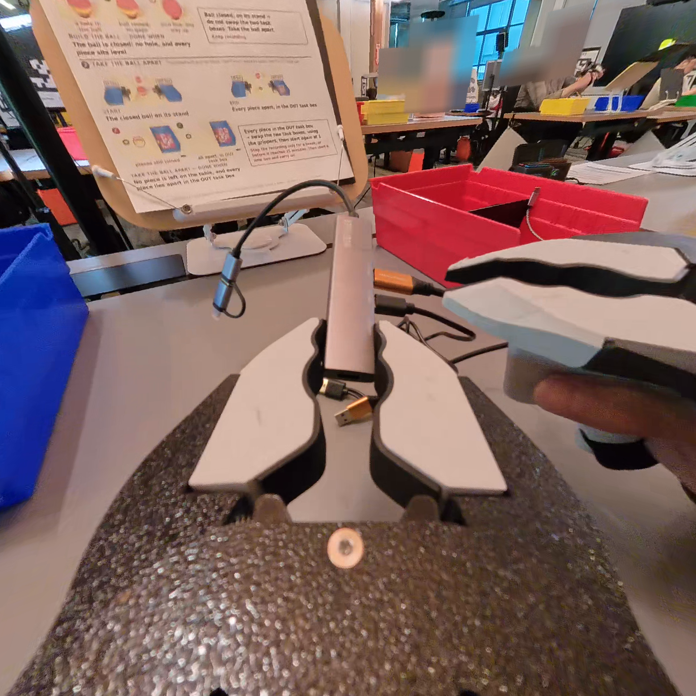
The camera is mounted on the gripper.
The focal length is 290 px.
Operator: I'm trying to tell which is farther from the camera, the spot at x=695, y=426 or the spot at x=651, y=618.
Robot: The spot at x=651, y=618 is more distant.
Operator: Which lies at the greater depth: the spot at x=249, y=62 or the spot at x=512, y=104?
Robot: Looks like the spot at x=512, y=104.
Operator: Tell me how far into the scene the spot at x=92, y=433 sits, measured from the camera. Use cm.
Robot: Close to 23.5 cm.
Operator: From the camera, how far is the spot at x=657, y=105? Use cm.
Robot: 306.6 cm, roughly.
